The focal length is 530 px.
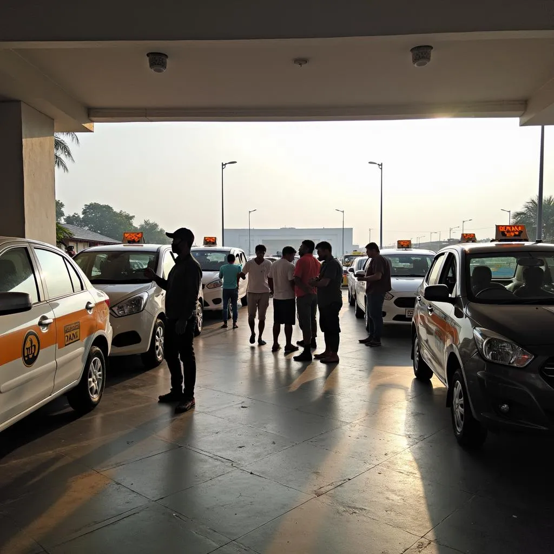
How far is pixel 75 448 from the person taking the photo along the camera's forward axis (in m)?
4.51

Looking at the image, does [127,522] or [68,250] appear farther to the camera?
[68,250]

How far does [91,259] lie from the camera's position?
857cm

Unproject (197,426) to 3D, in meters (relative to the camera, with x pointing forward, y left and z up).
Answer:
(5.11, 0.77, -1.45)

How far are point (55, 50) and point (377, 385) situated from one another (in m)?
6.01

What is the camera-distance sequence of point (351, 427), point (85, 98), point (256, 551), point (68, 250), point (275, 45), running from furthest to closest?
point (68, 250), point (85, 98), point (275, 45), point (351, 427), point (256, 551)

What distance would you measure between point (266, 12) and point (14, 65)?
3.63 meters

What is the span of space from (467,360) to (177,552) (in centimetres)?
260

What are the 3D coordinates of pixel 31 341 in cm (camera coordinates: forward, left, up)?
(411, 191, -50)

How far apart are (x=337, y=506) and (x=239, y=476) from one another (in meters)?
0.82

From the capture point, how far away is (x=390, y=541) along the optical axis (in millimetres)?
3049

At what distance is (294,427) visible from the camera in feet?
16.6

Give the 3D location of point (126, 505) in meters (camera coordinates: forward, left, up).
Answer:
(3.48, 1.00, -1.51)

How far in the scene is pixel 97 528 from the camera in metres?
3.19

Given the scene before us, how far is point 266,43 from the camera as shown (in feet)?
19.5

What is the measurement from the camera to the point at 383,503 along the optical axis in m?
3.51

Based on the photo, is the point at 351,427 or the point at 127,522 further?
the point at 351,427

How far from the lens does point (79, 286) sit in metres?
5.48

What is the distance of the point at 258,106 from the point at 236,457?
23.1 feet

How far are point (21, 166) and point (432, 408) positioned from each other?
22.6 ft

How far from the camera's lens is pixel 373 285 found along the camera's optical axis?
9484 millimetres

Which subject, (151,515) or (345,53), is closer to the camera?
(151,515)

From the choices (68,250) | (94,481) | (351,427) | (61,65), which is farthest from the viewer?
(68,250)
